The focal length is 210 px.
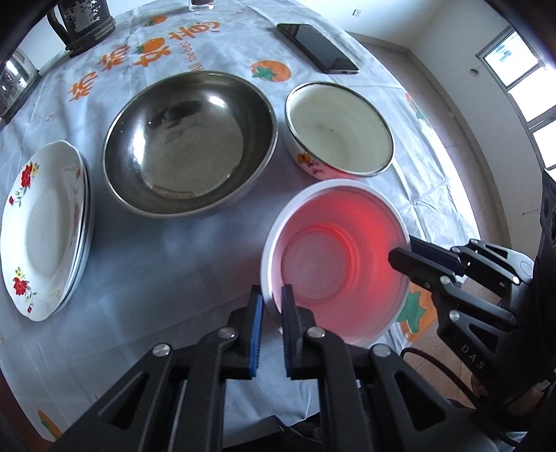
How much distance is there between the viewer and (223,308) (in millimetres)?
162

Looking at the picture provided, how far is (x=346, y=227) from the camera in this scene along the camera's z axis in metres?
0.16

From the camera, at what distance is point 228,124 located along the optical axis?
0.15m

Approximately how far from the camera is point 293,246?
17.0 cm

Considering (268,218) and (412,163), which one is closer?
(268,218)

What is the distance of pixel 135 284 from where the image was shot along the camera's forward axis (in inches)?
5.96

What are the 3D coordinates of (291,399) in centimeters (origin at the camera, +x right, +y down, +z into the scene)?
(1.8, 15.3, 15.8)

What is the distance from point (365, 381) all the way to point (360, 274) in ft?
0.36

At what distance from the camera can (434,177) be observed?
231 mm

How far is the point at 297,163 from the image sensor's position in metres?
0.18

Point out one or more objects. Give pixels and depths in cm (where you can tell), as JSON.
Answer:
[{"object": "pink plastic bowl", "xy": [335, 259], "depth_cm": 17.2}, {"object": "black phone", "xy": [316, 47]}, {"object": "white enamel bowl", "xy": [338, 126], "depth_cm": 20.4}, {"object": "steel bowl", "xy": [189, 142], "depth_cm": 15.0}]

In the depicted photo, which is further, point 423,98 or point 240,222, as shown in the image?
point 423,98

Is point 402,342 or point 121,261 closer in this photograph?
point 121,261

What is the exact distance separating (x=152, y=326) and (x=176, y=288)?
42 mm

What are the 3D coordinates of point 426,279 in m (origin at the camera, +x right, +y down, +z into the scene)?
(0.101, 0.028, 0.110)

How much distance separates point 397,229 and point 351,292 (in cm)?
6.3

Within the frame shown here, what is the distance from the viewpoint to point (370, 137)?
7.13 inches

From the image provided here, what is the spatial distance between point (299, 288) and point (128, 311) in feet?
0.50
